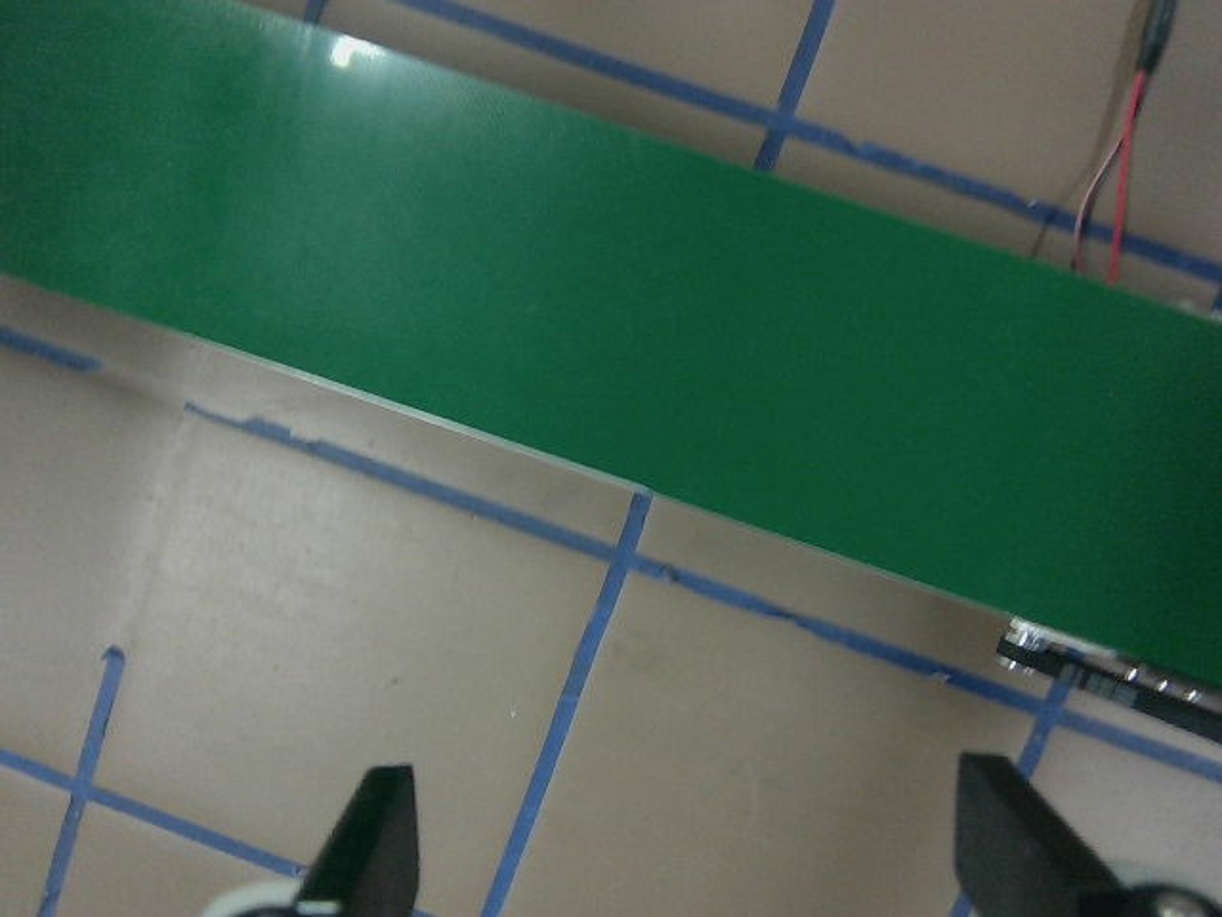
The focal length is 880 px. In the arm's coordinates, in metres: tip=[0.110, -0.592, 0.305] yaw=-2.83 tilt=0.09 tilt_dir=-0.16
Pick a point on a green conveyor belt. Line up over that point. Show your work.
Green conveyor belt: at (940, 409)
Spot straight below the gripper: (685, 538)
Gap right in the image ~ 0.109 m
Gap up in the image ~ 0.066 m
Image right, in the arm's axes = (cos(yaw), sin(yaw)) = (cos(-2.83), sin(-2.83)) = (-0.952, -0.307)
Image up, in the arm's axes = (-sin(yaw), cos(yaw)) = (0.307, -0.952)
Move = gap right * image right + gap up * image up = 0.109 * (-0.952, -0.307) + 0.066 * (0.307, -0.952) = (-0.084, -0.096) m
New position = tip + move = (0.110, -0.592) + (-0.084, -0.096) = (0.026, -0.688) m
Distance to move = sqrt((-0.084)**2 + (-0.096)**2) = 0.128 m
Lined up before moving (within 0.02 m)? 0.128 >= 0.02, so no
